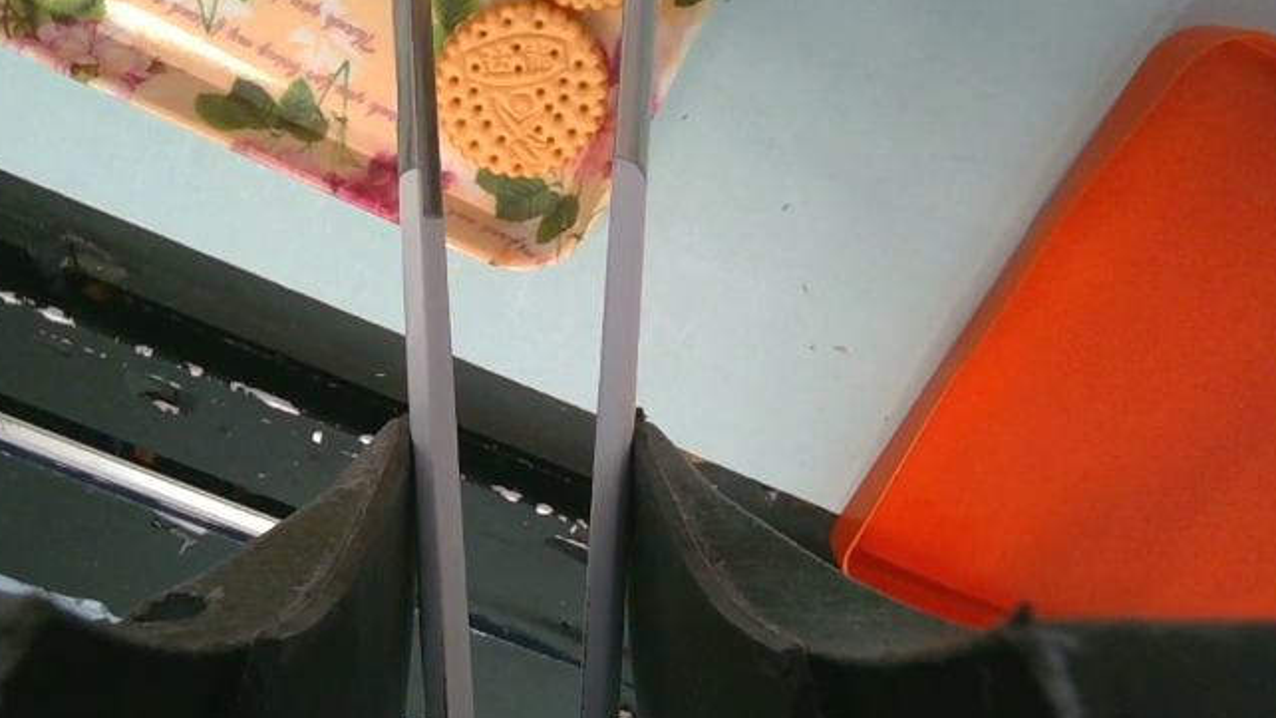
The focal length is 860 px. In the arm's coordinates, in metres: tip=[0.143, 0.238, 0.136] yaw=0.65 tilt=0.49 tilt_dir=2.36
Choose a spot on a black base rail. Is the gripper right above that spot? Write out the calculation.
Black base rail: pixel (82, 382)
Where the gripper would land: (554, 252)
Offset right in the picture ≈ -0.162 m
Offset up in the picture ≈ -0.055 m
Picture right, in the arm's axes = (cos(yaw), sin(yaw)) = (cos(0.65), sin(0.65)) = (0.796, 0.605)
Picture up, in the arm's axes = (-sin(yaw), cos(yaw)) = (-0.605, 0.796)
Move = offset right × picture right + offset up × picture up = -0.162 × (0.796, 0.605) + (-0.055) × (-0.605, 0.796) = (-0.096, -0.142) m
New position = tip + move = (0.143, 0.238) + (-0.096, -0.142) = (0.047, 0.096) m
Distance to move = √((-0.096)² + (-0.142)²) = 0.171 m
Lined up (within 0.02 m)? 0.171 ≥ 0.02, so no
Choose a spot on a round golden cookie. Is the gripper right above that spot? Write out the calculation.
Round golden cookie: pixel (521, 84)
Where the gripper would land: (554, 252)
Offset right in the picture ≈ -0.009 m
Offset up in the picture ≈ 0.047 m
Picture right, in the arm's axes = (cos(yaw), sin(yaw)) = (cos(0.65), sin(0.65)) = (0.796, 0.605)
Picture up, in the arm's axes = (-sin(yaw), cos(yaw)) = (-0.605, 0.796)
Move = offset right × picture right + offset up × picture up = -0.009 × (0.796, 0.605) + 0.047 × (-0.605, 0.796) = (-0.036, 0.032) m
New position = tip + move = (0.143, 0.238) + (-0.036, 0.032) = (0.107, 0.270) m
Distance to move = √((-0.036)² + 0.032²) = 0.048 m
Lined up (within 0.02 m)? 0.048 ≥ 0.02, so no
